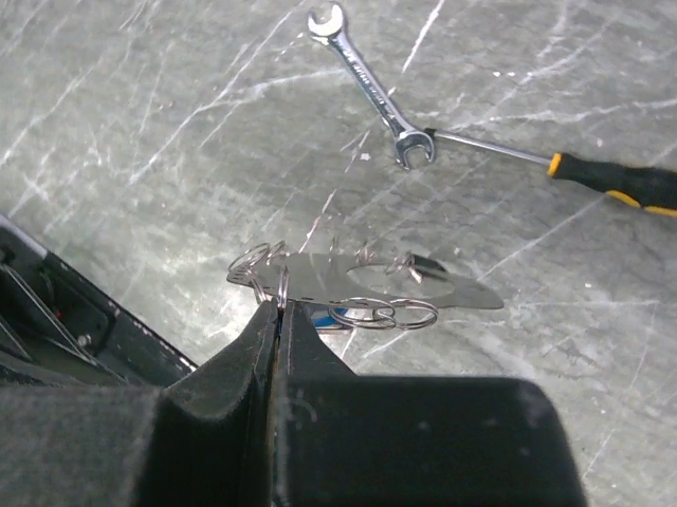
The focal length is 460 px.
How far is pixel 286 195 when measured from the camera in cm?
41.9

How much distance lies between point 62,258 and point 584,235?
1.665ft

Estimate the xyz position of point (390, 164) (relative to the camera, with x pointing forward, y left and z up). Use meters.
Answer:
(0.395, -0.044, 0.076)

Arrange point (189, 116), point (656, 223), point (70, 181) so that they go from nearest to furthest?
1. point (656, 223)
2. point (189, 116)
3. point (70, 181)

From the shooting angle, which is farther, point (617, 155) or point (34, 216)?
point (34, 216)

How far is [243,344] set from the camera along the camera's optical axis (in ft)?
0.330

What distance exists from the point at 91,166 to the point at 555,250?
0.455m

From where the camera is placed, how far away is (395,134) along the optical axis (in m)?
0.391

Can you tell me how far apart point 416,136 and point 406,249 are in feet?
0.309

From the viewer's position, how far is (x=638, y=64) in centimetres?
35.1

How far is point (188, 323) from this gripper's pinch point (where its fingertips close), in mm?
332

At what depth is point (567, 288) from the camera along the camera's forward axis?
0.366 meters

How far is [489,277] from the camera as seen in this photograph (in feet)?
1.243

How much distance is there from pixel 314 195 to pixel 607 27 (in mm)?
258

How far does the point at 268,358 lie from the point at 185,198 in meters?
0.386

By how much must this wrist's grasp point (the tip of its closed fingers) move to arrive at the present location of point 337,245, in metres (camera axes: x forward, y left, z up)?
(0.261, -0.016, 0.025)

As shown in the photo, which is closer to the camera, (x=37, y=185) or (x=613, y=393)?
(x=613, y=393)

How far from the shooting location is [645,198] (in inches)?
13.01

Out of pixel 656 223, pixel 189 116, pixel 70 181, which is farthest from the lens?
pixel 70 181

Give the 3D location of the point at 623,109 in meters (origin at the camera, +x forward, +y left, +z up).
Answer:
(0.354, -0.210, 0.107)

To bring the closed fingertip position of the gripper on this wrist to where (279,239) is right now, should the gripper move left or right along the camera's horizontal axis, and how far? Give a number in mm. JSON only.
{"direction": "left", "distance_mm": 38}

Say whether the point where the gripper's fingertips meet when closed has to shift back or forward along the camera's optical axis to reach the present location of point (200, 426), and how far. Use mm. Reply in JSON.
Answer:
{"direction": "back", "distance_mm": 104}

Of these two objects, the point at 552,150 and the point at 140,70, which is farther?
the point at 140,70

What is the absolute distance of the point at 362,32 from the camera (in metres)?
0.399

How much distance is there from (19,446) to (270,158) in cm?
40.8

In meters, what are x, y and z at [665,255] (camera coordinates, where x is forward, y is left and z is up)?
(0.350, -0.237, -0.001)

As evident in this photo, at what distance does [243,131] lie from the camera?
1.404 feet
